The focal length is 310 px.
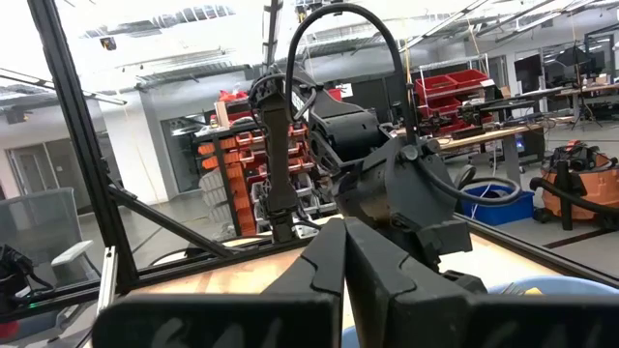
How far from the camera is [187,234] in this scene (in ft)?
2.270

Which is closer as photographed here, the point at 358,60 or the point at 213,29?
the point at 213,29

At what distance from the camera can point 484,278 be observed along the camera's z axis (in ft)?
1.495

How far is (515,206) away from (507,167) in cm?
50.3

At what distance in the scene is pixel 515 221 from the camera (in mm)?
2391

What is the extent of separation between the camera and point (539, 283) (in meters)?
0.375

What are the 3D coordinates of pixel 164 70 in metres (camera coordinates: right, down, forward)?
(-2.040, -1.472, 4.370)

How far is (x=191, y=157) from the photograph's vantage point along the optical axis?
4.865 m

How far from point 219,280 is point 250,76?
15.348 ft

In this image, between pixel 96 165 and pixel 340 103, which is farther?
pixel 96 165

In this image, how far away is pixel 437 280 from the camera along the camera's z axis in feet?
0.201

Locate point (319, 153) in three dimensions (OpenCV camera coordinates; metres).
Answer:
(0.009, -0.023, 0.324)

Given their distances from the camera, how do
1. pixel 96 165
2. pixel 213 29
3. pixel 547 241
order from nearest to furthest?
pixel 96 165 → pixel 547 241 → pixel 213 29

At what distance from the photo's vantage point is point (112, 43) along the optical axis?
3.574 metres

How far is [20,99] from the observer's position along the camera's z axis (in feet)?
13.598

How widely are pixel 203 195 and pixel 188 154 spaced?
2.583 meters

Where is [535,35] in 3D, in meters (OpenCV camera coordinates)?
(3.446, -2.145, 4.761)

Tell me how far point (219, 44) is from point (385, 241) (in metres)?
4.559

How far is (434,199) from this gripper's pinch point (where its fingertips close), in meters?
0.166

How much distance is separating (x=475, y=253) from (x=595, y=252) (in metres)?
1.920

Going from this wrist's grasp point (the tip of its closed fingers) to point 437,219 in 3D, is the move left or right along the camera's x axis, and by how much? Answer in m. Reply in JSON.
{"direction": "right", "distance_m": 0.090}

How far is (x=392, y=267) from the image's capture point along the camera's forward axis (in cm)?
6.8

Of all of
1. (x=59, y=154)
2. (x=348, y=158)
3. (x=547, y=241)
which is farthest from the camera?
(x=59, y=154)

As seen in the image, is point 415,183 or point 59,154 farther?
point 59,154

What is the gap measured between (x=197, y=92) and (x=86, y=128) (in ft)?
14.693

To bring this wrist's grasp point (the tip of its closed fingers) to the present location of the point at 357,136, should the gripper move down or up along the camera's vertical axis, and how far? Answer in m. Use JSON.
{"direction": "up", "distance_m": 0.058}

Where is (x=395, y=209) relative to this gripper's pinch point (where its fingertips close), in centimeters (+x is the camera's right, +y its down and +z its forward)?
(5.5, 0.8, 13.3)
